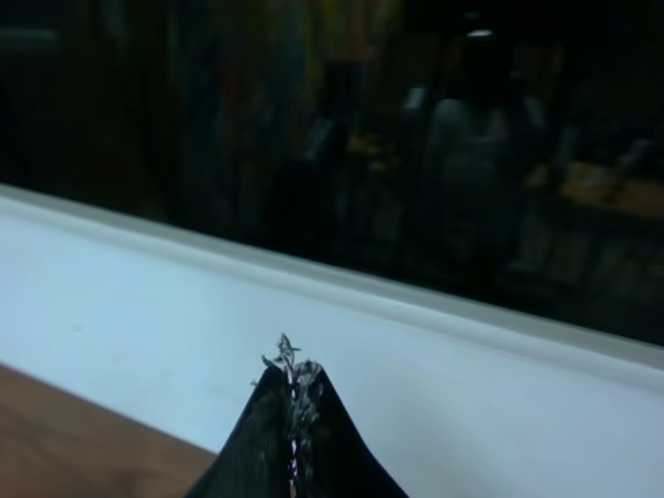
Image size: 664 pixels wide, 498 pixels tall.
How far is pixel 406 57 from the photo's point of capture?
18.95 inches

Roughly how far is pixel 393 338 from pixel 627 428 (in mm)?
270

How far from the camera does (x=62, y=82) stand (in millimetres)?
605

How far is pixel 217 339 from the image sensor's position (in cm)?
64.8

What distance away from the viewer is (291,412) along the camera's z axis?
2.92 inches

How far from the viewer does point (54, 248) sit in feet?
2.215

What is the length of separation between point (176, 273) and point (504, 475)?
0.511 metres

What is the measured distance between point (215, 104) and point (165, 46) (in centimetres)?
9.6

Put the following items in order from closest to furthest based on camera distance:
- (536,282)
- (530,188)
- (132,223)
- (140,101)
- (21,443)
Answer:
(530,188)
(536,282)
(140,101)
(132,223)
(21,443)

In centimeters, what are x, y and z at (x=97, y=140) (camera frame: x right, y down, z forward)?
(-34.7, -16.1, 62.8)

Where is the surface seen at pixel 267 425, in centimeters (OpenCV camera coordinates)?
(-1.0, 2.7, 6.7)

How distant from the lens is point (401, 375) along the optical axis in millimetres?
587

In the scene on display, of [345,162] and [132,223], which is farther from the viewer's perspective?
[132,223]

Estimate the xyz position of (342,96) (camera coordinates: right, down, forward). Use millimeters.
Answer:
(10, -174, 513)

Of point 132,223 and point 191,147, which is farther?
point 132,223

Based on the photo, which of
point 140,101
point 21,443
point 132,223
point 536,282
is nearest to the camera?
point 536,282

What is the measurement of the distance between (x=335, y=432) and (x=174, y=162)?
60.1cm

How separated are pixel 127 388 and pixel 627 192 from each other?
0.769 m

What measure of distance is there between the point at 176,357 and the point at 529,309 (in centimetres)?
50.6

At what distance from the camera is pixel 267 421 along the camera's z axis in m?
0.069

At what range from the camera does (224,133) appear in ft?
1.866

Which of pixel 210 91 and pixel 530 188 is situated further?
pixel 210 91

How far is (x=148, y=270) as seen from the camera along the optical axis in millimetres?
637
